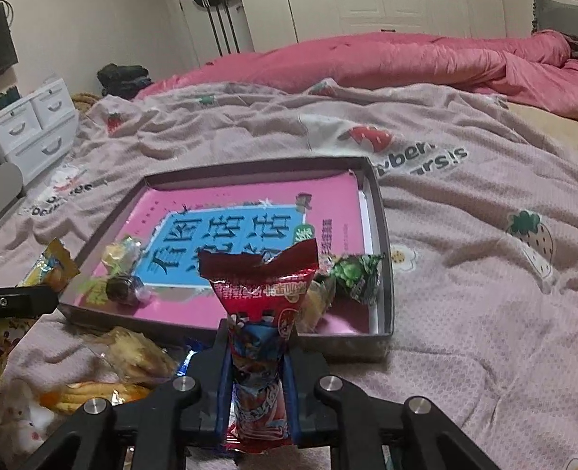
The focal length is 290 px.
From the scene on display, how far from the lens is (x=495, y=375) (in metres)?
0.134

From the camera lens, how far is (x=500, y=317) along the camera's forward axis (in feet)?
0.523

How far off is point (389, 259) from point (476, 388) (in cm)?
10.7

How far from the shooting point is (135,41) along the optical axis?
1997mm

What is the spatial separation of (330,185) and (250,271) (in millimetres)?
248

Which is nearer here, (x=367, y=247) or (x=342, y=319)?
(x=342, y=319)

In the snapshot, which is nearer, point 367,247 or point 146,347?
point 146,347

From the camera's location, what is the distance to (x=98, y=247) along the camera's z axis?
0.285m

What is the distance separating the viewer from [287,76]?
63.1 centimetres

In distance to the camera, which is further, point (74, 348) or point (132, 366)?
point (74, 348)

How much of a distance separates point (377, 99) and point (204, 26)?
3.148 meters

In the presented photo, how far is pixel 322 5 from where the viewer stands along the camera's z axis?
1.886m

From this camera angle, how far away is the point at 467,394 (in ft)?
0.407

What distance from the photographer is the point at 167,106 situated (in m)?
0.601

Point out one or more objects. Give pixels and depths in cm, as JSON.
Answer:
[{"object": "red snack packet", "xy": [262, 313], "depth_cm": 9.0}, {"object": "blanket", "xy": [499, 299], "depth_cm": 17.3}]

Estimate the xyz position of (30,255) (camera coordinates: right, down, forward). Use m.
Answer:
(-0.406, 0.025, 0.328)

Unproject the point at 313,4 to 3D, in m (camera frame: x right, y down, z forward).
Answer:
(0.262, -1.935, 1.890)

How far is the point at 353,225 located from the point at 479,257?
0.408 feet
